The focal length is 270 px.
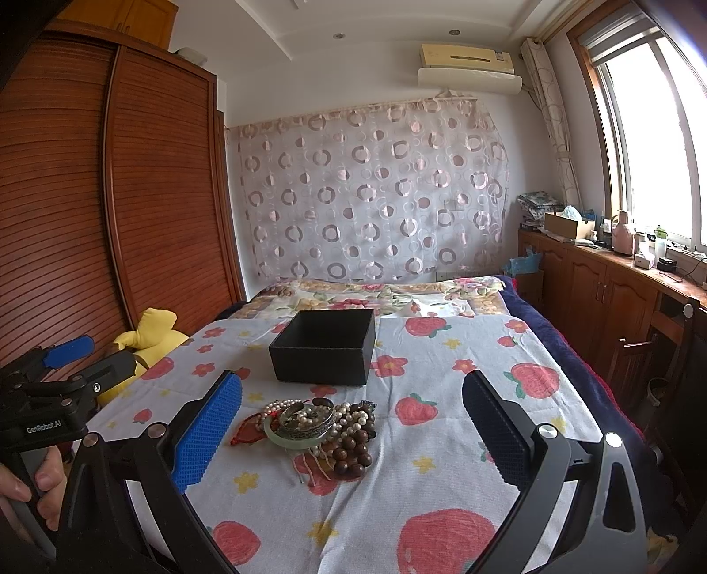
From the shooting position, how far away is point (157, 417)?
0.28 m

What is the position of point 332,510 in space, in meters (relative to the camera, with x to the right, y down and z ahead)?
(-0.016, 0.177, 0.176)

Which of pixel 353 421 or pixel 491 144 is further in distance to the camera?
pixel 491 144

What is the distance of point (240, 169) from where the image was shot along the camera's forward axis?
209.9 cm

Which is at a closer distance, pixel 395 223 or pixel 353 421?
pixel 353 421

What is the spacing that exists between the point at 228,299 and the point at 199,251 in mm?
342

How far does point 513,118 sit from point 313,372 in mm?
2498

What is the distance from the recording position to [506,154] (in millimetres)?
1747

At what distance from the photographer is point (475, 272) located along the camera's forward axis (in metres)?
2.11

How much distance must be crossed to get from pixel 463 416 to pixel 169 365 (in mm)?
485

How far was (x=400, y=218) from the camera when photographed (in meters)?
2.09

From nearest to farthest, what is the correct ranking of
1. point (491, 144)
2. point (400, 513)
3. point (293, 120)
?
point (400, 513) < point (491, 144) < point (293, 120)

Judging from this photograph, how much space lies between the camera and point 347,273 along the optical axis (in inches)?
90.73

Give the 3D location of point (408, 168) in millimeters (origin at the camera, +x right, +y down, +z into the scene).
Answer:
(438, -1021, 1937)

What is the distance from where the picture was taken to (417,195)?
2005mm

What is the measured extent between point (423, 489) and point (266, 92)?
273.0 centimetres

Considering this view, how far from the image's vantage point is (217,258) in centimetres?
130.7

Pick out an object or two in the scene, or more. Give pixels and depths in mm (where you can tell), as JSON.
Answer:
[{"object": "open black cardboard box", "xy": [324, 346]}, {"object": "strawberry-print bedsheet", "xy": [441, 446], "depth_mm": 228}, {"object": "strawberry sheet", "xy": [441, 486], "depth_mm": 185}]
